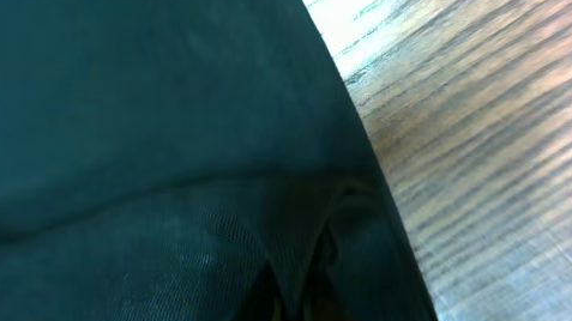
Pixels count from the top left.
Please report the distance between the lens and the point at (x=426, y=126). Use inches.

5.0 inches

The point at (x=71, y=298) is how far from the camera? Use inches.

6.1 inches

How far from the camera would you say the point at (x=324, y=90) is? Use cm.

12.9 centimetres

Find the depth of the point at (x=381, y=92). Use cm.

12.9 centimetres

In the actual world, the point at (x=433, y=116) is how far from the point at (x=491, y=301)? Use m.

0.066 metres

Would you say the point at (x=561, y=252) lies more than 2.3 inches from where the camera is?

yes

